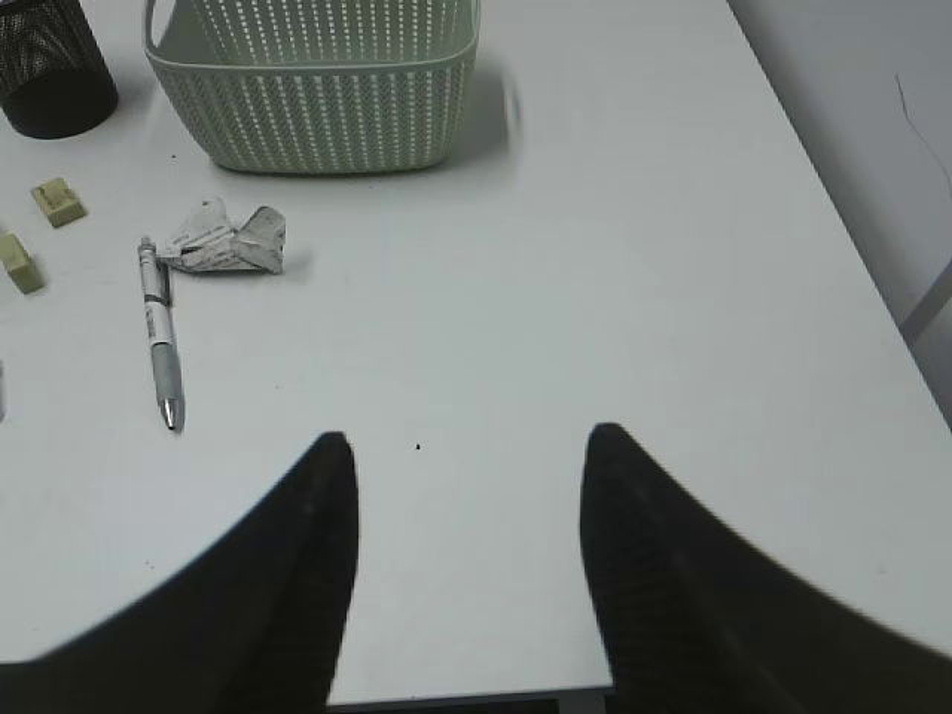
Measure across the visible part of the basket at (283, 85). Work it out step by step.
True size ~ 18.3 cm
Edges: (164, 87), (466, 87)
Apparent size = 466 - 164 = 302 px
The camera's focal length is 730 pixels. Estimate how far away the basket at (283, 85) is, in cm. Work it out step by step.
Distance = focal length * true size / apparent size = 730 * 18.3 / 302 = 44.2 cm
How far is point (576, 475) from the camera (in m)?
0.363
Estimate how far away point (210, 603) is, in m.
0.072
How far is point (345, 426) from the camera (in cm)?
38.0
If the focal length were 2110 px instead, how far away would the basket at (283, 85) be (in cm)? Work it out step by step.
Distance = focal length * true size / apparent size = 2110 * 18.3 / 302 = 127.9 cm
